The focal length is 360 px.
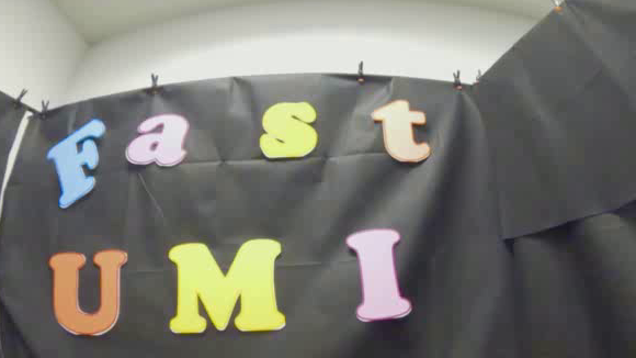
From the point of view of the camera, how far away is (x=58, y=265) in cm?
98.8

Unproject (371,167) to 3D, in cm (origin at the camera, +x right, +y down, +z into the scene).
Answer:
(18.1, -4.8, 121.3)

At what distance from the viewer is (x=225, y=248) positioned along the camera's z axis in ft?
3.48

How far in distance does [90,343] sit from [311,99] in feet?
4.16

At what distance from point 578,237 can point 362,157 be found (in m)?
0.76

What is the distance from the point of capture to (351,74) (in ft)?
4.79

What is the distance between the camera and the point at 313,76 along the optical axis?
144.3 centimetres

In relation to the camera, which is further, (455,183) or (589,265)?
(455,183)

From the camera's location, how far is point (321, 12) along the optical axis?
185.2cm

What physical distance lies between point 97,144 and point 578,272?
1742 mm

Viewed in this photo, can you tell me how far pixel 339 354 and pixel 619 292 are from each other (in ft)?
2.62

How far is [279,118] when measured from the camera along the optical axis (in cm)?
131.9

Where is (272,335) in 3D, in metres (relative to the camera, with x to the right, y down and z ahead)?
(-0.145, 0.510, 0.935)

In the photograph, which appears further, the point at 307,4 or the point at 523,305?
the point at 307,4

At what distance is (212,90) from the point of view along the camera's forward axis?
4.555 feet

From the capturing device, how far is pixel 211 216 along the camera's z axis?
1.11 m

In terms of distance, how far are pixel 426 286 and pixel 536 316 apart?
371 millimetres

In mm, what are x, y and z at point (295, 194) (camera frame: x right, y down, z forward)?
(-74, 58, 1174)

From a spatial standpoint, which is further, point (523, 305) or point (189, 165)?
point (189, 165)

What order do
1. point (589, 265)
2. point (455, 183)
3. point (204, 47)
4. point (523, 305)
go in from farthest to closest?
point (204, 47), point (455, 183), point (523, 305), point (589, 265)

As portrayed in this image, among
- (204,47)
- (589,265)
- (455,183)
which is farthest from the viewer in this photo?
(204,47)

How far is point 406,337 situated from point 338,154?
2.423 feet

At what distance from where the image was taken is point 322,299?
99.5cm
